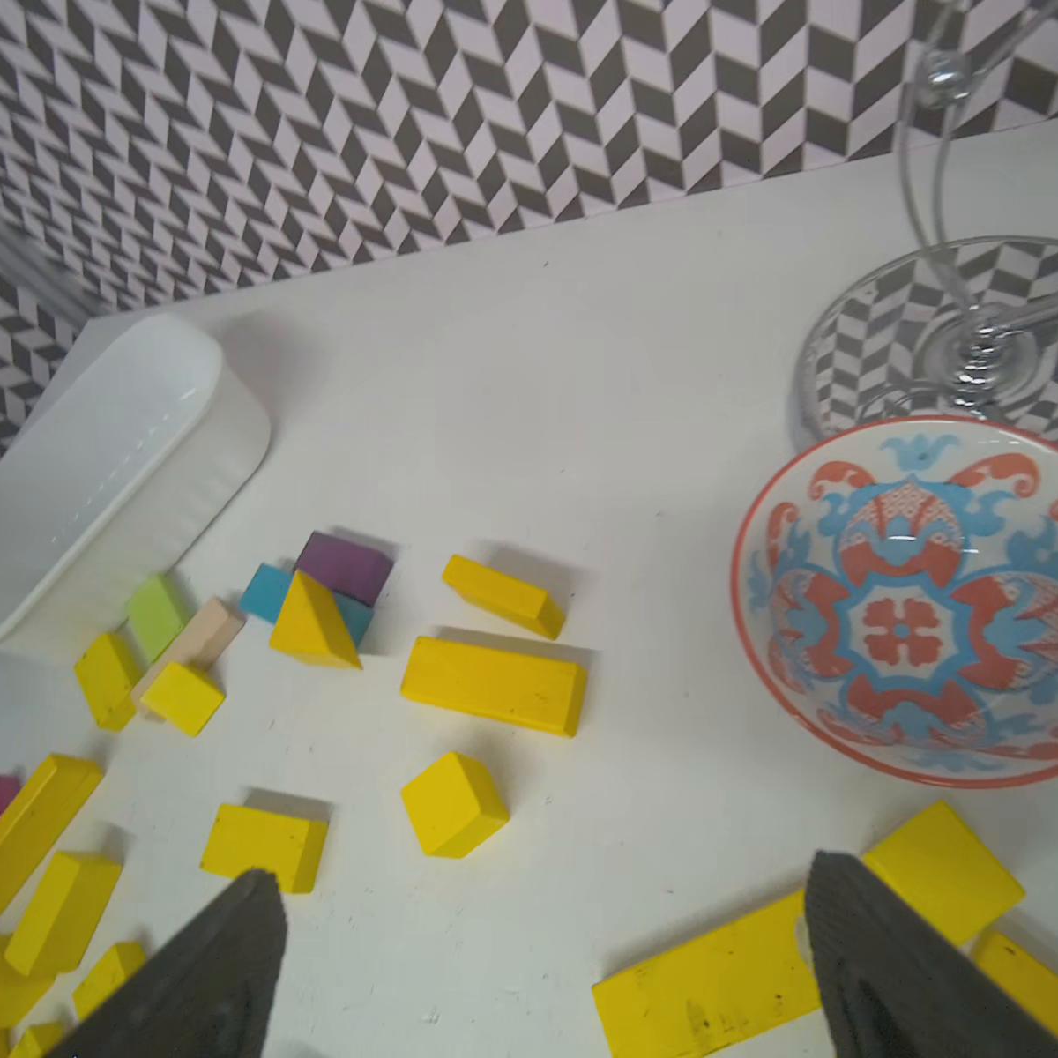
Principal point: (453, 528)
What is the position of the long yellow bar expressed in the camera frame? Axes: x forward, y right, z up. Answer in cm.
(20.5, 7.3, -14.2)
